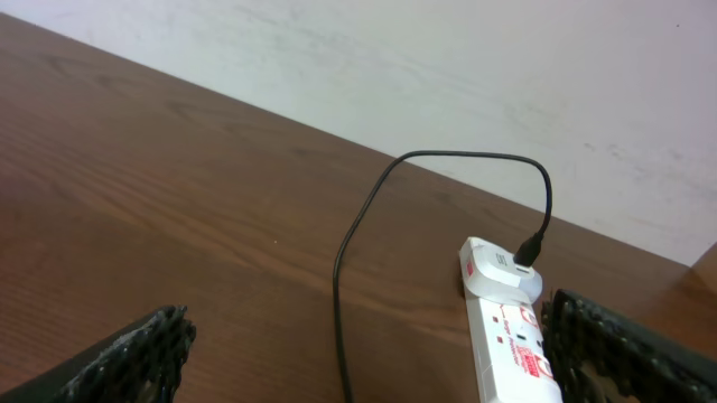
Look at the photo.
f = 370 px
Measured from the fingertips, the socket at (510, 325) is 272 millimetres away.
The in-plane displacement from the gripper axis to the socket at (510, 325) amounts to 135 millimetres to the right and 161 millimetres down.
